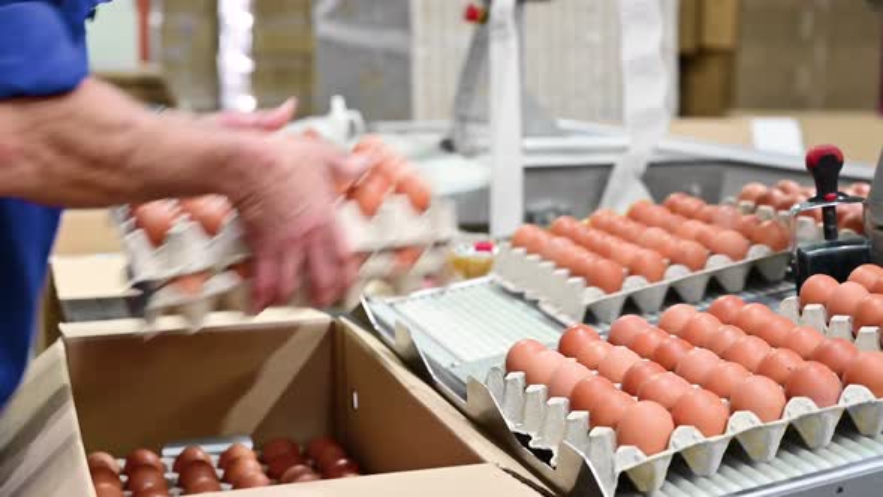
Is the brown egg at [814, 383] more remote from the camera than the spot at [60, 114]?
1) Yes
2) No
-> 1)
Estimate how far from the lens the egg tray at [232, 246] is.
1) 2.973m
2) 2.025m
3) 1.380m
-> 3)
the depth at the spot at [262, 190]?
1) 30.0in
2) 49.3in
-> 2)
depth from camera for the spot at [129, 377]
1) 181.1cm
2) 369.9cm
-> 1)
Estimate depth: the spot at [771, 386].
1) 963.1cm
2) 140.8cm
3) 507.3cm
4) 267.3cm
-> 2)
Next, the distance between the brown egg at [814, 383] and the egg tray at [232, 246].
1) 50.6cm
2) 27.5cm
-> 1)
